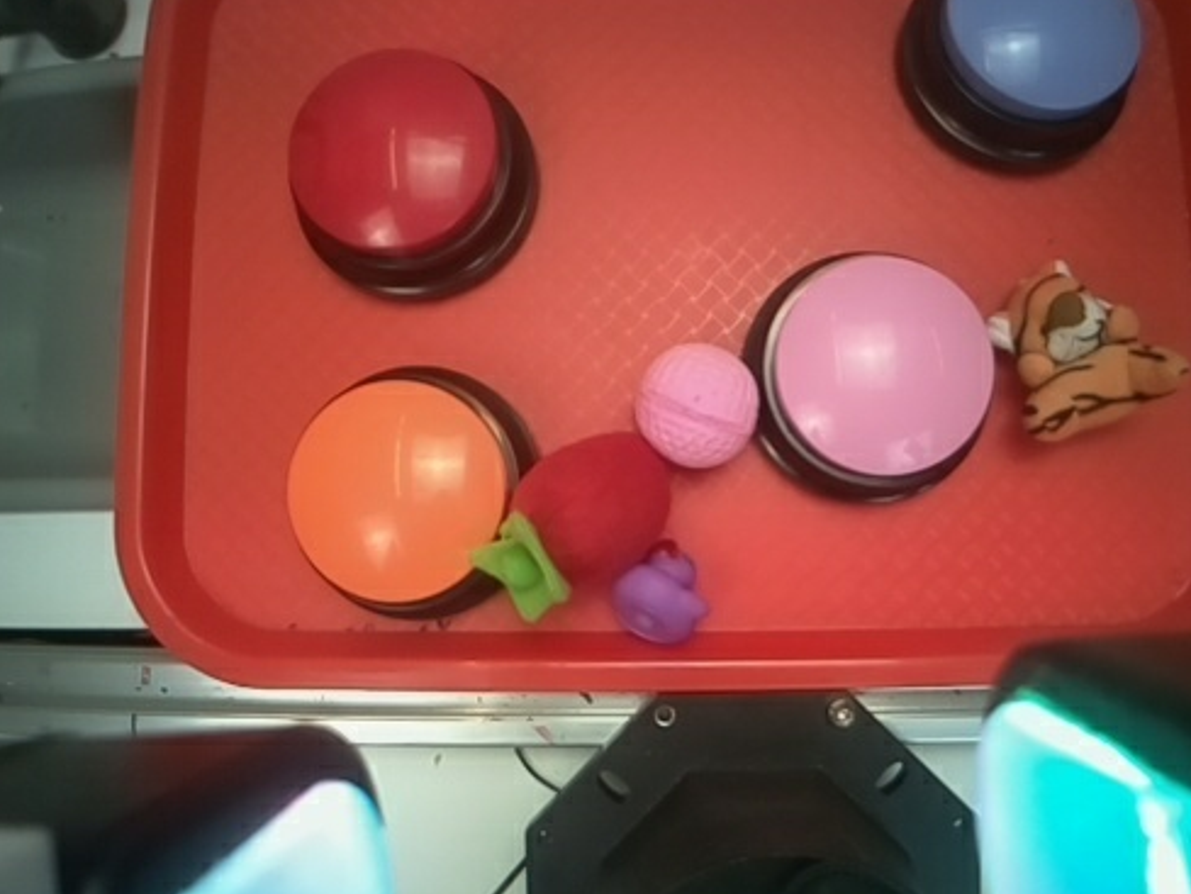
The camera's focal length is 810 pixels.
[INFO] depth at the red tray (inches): 11.6
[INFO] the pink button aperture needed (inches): 2.9
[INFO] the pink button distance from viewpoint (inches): 10.0
